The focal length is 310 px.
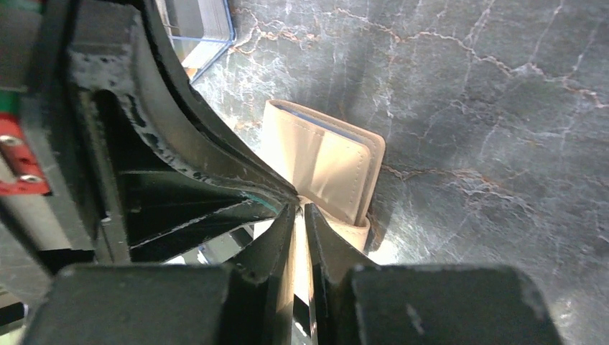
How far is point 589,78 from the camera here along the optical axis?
87 mm

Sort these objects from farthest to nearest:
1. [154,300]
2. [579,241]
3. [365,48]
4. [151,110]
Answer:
[365,48]
[579,241]
[151,110]
[154,300]

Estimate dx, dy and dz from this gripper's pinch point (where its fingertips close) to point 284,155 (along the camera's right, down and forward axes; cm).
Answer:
(-1.0, -2.8, 3.3)

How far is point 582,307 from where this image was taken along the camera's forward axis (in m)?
0.097

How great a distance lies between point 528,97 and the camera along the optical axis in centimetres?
9.8

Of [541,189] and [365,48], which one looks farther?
[365,48]

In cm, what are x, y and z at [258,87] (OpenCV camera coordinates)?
(-3.0, -5.7, 20.6)

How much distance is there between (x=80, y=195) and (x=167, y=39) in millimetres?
52

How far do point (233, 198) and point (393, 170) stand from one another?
2.83 inches

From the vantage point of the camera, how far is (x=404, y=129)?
0.132 meters

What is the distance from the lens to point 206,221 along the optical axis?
137 millimetres

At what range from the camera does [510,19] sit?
0.098 metres

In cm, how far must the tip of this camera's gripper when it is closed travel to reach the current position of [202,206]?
4.7

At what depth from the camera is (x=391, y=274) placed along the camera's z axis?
0.108ft

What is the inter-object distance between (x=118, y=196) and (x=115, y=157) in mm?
11

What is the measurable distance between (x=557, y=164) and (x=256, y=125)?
0.166 m

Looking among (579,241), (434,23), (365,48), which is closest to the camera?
(579,241)

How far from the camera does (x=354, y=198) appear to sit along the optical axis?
153mm

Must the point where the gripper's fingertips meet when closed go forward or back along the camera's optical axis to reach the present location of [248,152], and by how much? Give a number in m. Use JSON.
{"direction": "back", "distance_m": 0.022}

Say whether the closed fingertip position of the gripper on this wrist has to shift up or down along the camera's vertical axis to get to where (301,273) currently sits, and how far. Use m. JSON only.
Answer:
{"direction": "down", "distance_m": 0.043}

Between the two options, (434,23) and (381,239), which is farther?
(381,239)

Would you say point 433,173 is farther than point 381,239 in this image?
No

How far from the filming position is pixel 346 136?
0.149 m

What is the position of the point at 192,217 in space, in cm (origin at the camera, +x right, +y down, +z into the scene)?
(-4.3, 1.7, 12.0)

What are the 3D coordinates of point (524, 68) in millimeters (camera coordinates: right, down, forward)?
(70, -33, 97)

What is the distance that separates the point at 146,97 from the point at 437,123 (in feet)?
0.339

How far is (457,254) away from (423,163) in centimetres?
3.9
